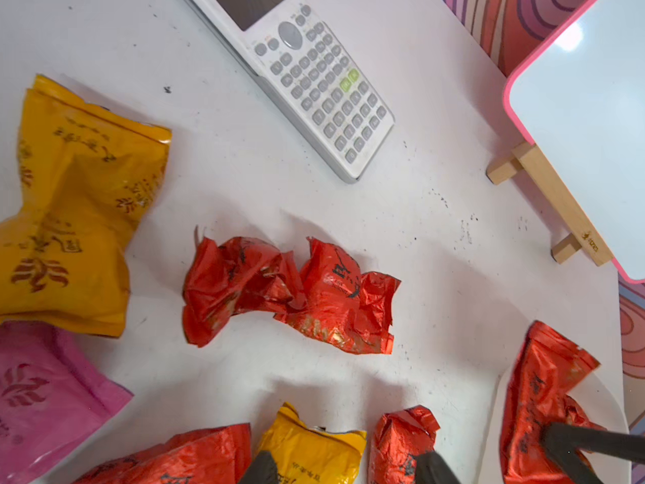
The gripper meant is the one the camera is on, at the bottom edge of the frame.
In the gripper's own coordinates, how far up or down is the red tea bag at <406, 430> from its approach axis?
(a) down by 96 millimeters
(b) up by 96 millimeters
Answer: a
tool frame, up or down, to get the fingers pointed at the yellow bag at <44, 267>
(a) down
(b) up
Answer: b
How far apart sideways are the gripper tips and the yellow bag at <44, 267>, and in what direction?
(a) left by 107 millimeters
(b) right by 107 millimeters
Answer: a
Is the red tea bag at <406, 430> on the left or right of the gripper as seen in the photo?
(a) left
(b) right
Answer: b
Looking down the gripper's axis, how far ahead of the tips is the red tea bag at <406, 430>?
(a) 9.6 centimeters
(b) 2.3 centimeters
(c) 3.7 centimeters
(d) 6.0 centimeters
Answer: a
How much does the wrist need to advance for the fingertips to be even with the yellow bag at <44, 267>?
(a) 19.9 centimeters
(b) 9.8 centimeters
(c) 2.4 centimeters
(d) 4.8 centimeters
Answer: d
